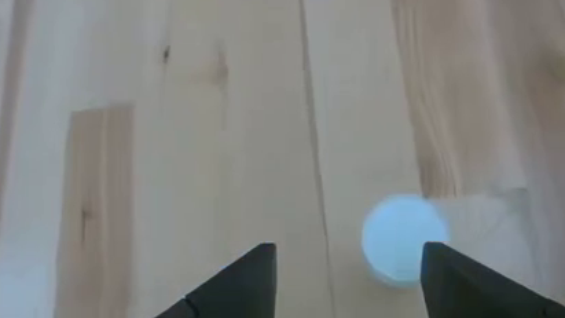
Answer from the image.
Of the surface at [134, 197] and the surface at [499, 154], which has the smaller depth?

The surface at [499, 154]

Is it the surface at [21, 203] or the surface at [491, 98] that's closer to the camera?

The surface at [491, 98]

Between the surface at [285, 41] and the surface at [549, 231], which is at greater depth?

The surface at [285, 41]

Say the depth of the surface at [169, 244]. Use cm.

21.1 cm

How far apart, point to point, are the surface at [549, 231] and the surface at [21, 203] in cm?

25.2 cm

